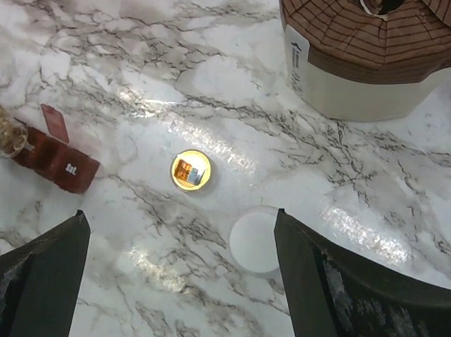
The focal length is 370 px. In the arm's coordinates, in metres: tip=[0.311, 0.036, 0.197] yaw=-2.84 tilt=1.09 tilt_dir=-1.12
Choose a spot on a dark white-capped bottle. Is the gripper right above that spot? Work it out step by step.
Dark white-capped bottle: pixel (255, 241)
Where the gripper would land: (228, 234)
Gap right in the image ≈ 0.017 m
Gap up in the image ≈ -0.005 m
Image right, in the arm's axes = (cos(yaw), sin(yaw)) = (cos(-2.84), sin(-2.84)) = (-0.955, -0.297)
Image up, in the arm's axes = (-sin(yaw), cos(yaw)) = (0.297, -0.955)
Move = gap right · image right + gap up · image up = 0.017 · (-0.955, -0.297) + (-0.005) · (0.297, -0.955) = (-0.018, 0.000) m
Goal = tip + move = (0.311, 0.036) + (-0.018, 0.000) = (0.293, 0.036) m
Length of the move = √((-0.018)² + 0.000²) = 0.018 m
Lined up (within 0.02 m)? 0.018 < 0.02, so yes
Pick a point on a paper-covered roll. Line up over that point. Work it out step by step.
Paper-covered roll: pixel (384, 24)
Where the gripper would land: (228, 234)
Gap right in the image ≈ 0.100 m
Gap up in the image ≈ 0.116 m
Image right, in the arm's axes = (cos(yaw), sin(yaw)) = (cos(-2.84), sin(-2.84)) = (-0.955, -0.297)
Image up, in the arm's axes = (-sin(yaw), cos(yaw)) = (0.297, -0.955)
Move = gap right · image right + gap up · image up = 0.100 · (-0.955, -0.297) + 0.116 · (0.297, -0.955) = (-0.061, -0.140) m
Goal = tip + move = (0.311, 0.036) + (-0.061, -0.140) = (0.250, -0.104) m
Length of the move = √((-0.061)² + (-0.140)²) = 0.153 m
Lined up to begin with (within 0.02 m)? 0.153 ≥ 0.02, so no
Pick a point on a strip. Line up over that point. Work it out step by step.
Strip: pixel (56, 158)
Where the gripper would land: (228, 234)
Gap right in the image ≈ -0.181 m
Gap up in the image ≈ 0.080 m
Image right, in the arm's axes = (cos(yaw), sin(yaw)) = (cos(-2.84), sin(-2.84)) = (-0.955, -0.297)
Image up, in the arm's axes = (-sin(yaw), cos(yaw)) = (0.297, -0.955)
Move = gap right · image right + gap up · image up = -0.181 · (-0.955, -0.297) + 0.080 · (0.297, -0.955) = (0.197, -0.023) m
Goal = tip + move = (0.311, 0.036) + (0.197, -0.023) = (0.508, 0.013) m
Length of the move = √(0.197² + (-0.023)²) = 0.198 m
Lined up to begin with (within 0.02 m)? 0.198 ≥ 0.02, so no
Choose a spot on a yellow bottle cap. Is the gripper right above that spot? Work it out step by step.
Yellow bottle cap: pixel (191, 171)
Where the gripper would land: (228, 234)
Gap right in the image ≈ -0.045 m
Gap up in the image ≈ 0.059 m
Image right, in the arm's axes = (cos(yaw), sin(yaw)) = (cos(-2.84), sin(-2.84)) = (-0.955, -0.297)
Image up, in the arm's axes = (-sin(yaw), cos(yaw)) = (0.297, -0.955)
Move = gap right · image right + gap up · image up = -0.045 · (-0.955, -0.297) + 0.059 · (0.297, -0.955) = (0.060, -0.043) m
Goal = tip + move = (0.311, 0.036) + (0.060, -0.043) = (0.371, -0.007) m
Length of the move = √(0.060² + (-0.043)²) = 0.074 m
Lined up (within 0.02 m)? 0.074 ≥ 0.02, so no
